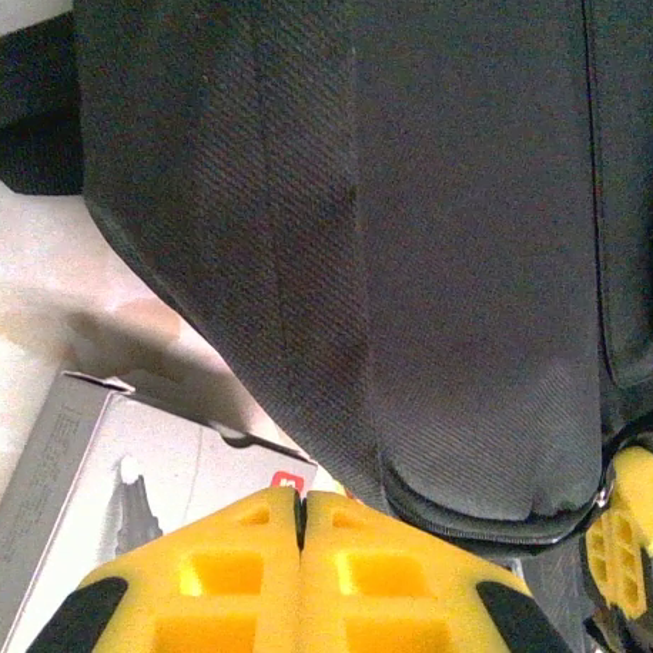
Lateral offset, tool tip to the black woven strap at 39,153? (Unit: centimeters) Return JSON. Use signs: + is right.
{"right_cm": -6.9}
